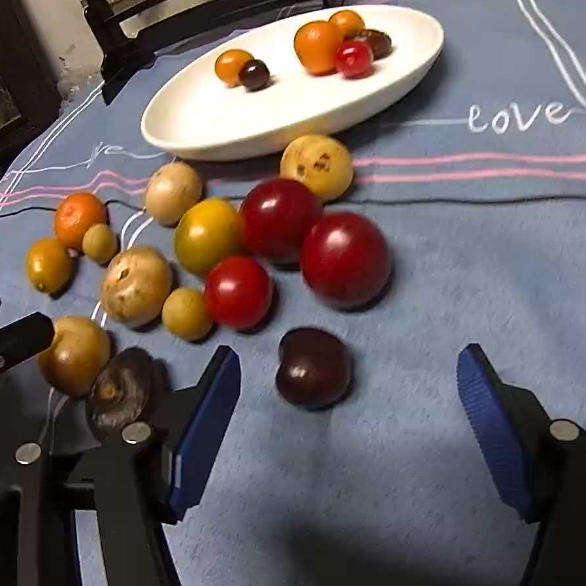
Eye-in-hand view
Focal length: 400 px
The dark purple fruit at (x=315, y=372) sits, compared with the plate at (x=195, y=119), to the right in the photo.
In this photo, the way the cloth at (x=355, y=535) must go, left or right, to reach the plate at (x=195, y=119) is left.
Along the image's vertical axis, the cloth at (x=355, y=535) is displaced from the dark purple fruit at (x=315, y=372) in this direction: down.
